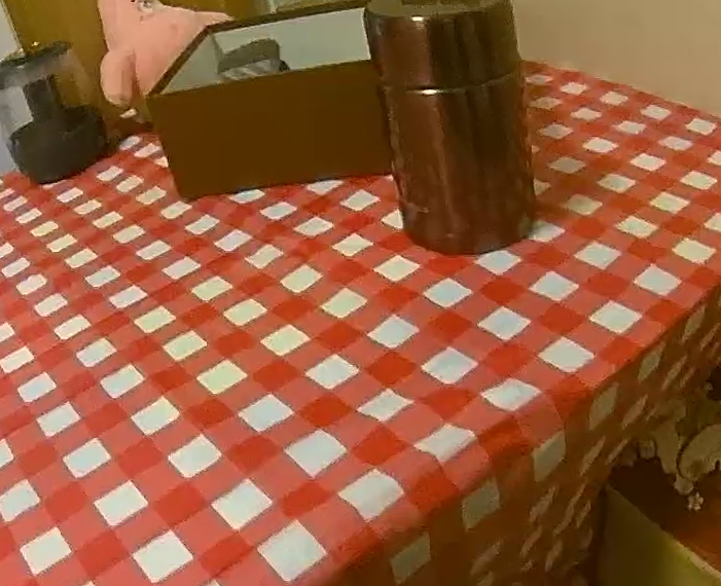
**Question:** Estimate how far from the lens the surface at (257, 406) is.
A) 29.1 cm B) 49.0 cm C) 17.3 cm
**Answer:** B) 49.0 cm

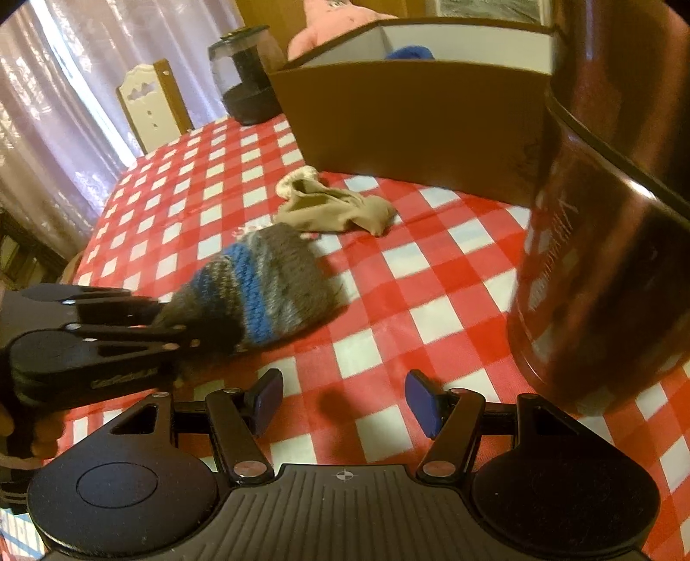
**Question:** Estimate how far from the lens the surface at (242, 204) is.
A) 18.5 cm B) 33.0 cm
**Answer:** B) 33.0 cm

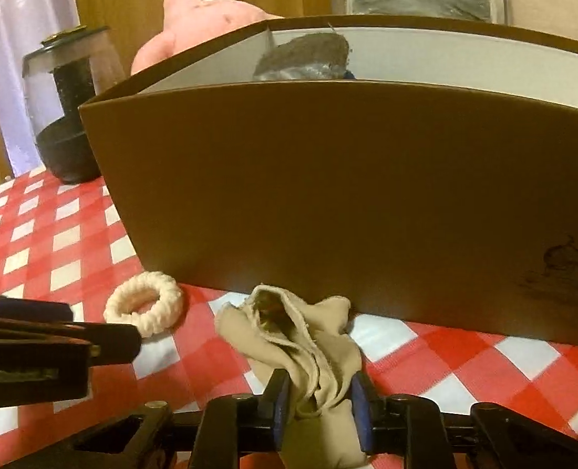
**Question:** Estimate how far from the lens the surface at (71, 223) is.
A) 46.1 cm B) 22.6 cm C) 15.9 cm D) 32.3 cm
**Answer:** D) 32.3 cm

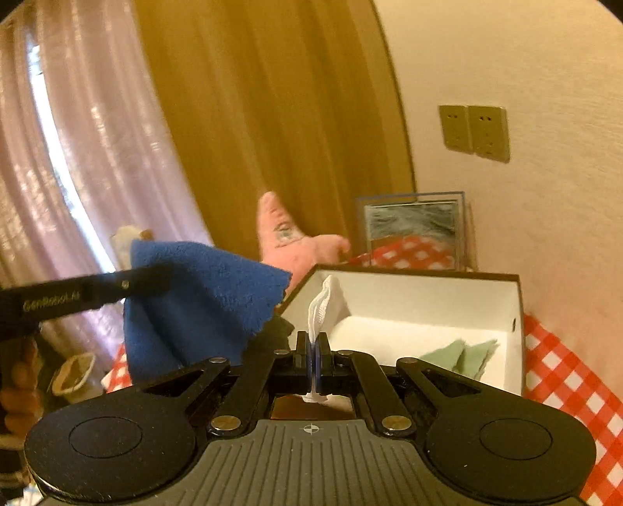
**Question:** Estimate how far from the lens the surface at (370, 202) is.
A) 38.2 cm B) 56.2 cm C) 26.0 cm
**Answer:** B) 56.2 cm

